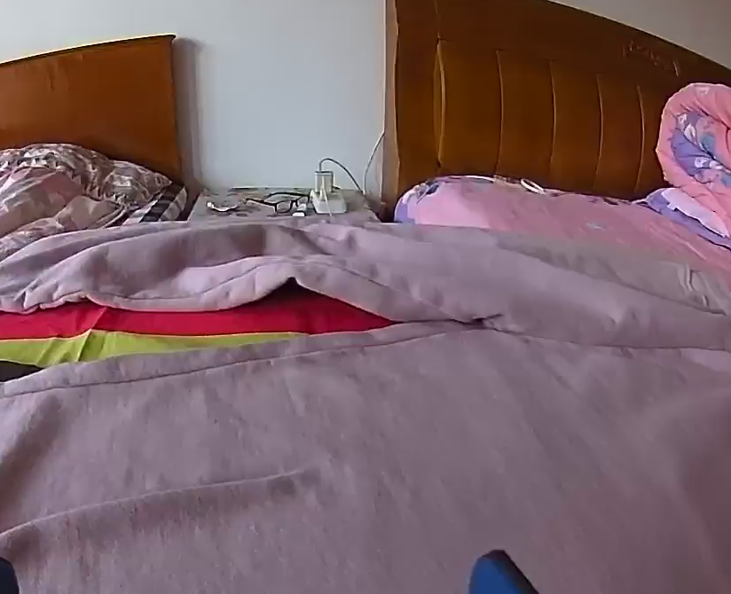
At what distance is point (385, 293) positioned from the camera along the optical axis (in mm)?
345

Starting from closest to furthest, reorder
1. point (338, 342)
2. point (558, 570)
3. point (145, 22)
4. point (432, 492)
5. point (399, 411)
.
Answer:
point (558, 570)
point (432, 492)
point (399, 411)
point (338, 342)
point (145, 22)

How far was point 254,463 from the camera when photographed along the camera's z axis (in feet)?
0.716

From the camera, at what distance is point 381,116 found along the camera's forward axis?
159.1cm

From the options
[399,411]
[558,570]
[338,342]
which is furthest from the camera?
[338,342]

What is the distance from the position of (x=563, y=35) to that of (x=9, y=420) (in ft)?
5.611

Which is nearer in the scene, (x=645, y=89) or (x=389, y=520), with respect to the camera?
(x=389, y=520)

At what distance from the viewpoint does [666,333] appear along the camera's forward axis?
36.8 centimetres

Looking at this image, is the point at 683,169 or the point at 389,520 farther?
the point at 683,169

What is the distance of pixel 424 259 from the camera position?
0.435 m

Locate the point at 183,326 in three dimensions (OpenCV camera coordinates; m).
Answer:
(-0.114, 0.017, 0.335)

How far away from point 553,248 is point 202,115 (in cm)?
125.6

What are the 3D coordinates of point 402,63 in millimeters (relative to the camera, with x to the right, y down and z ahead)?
(127, -649, 1433)

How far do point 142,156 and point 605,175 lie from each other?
53.86 inches

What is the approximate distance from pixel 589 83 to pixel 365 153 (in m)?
0.741

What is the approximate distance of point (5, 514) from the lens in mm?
175

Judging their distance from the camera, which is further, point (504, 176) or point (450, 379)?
point (504, 176)

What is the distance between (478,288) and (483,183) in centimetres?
106.7

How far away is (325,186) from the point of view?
141.9 centimetres

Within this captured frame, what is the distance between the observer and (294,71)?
1.495 m

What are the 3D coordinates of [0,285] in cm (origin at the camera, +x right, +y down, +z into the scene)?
(-29.4, -2.1, 38.1)

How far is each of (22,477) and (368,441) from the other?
0.506 ft

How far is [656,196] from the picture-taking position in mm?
1495
